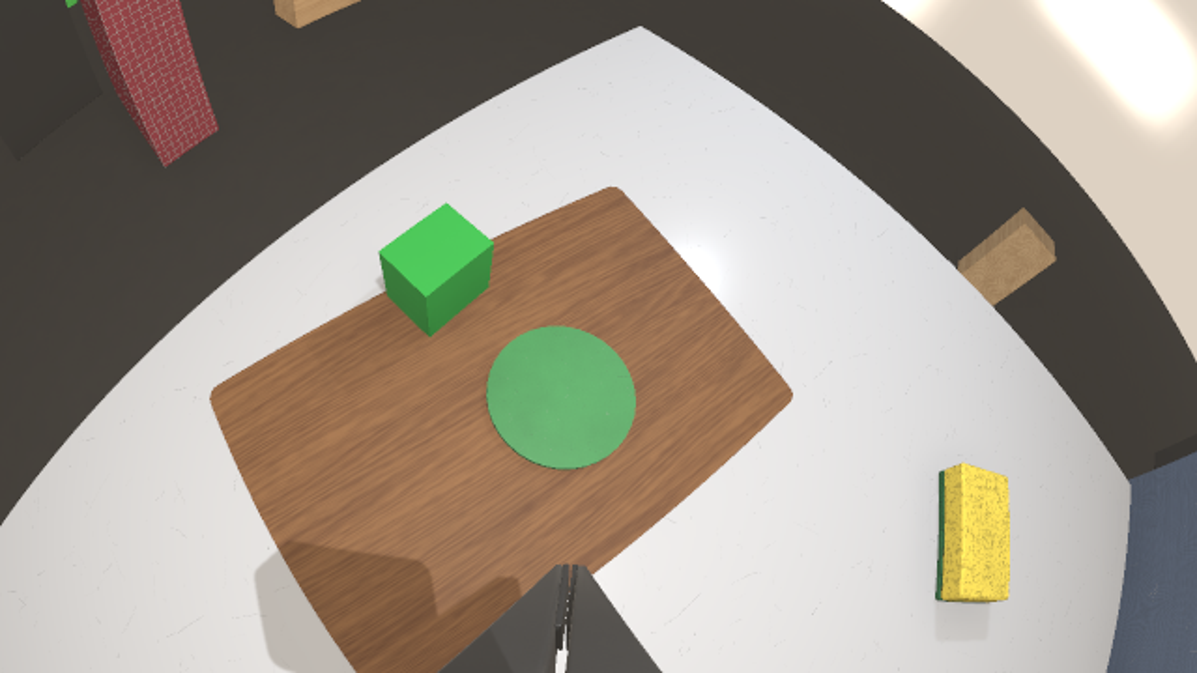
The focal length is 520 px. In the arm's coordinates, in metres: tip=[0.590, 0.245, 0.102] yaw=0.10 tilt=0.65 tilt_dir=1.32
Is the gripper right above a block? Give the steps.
Block: pixel (436, 268)
Spot straight below the gripper: (527, 576)
Gap right in the picture ≈ -0.067 m
Gap up in the picture ≈ 0.157 m
Picture right, in the arm's axes = (cos(yaw), sin(yaw)) = (cos(0.10), sin(0.10)) = (0.995, 0.100)
Picture up, in the arm's axes = (-sin(yaw), cos(yaw)) = (-0.100, 0.995)
Move = gap right · picture right + gap up · picture up = -0.067 · (0.995, 0.100) + 0.157 · (-0.100, 0.995) = (-0.082, 0.150) m
Goal = tip + move = (0.590, 0.245) + (-0.082, 0.150) = (0.508, 0.395) m
Length of the move = √((-0.082)² + 0.150²) = 0.171 m
Lined up (within 0.02 m)? 0.171 ≥ 0.02, so no
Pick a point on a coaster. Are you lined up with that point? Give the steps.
Coaster: pixel (560, 397)
Spot straight below the gripper: (527, 576)
Gap right in the picture ≈ 0.015 m
Gap up in the picture ≈ 0.107 m
Picture right, in the arm's axes = (cos(yaw), sin(yaw)) = (cos(0.10), sin(0.10)) = (0.995, 0.100)
Picture up, in the arm's axes = (-sin(yaw), cos(yaw)) = (-0.100, 0.995)
Move = gap right · picture right + gap up · picture up = 0.015 · (0.995, 0.100) + 0.107 · (-0.100, 0.995) = (0.004, 0.108) m
Goal = tip + move = (0.590, 0.245) + (0.004, 0.108) = (0.594, 0.353) m
Length of the move = √(0.004² + 0.108²) = 0.108 m
Lined up (within 0.02 m)? 0.108 ≥ 0.02, so no
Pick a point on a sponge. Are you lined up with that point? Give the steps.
Sponge: pixel (973, 535)
Spot straight below the gripper: (527, 576)
Gap right in the picture ≈ 0.334 m
Gap up in the picture ≈ 0.005 m
Picture right, in the arm's axes = (cos(yaw), sin(yaw)) = (cos(0.10), sin(0.10)) = (0.995, 0.100)
Picture up, in the arm's axes = (-sin(yaw), cos(yaw)) = (-0.100, 0.995)
Move = gap right · picture right + gap up · picture up = 0.334 · (0.995, 0.100) + 0.005 · (-0.100, 0.995) = (0.332, 0.038) m
Goal = tip + move = (0.590, 0.245) + (0.332, 0.038) = (0.922, 0.283) m
Length of the move = √(0.332² + 0.038²) = 0.334 m
Lined up (within 0.02 m)? 0.334 ≥ 0.02, so no
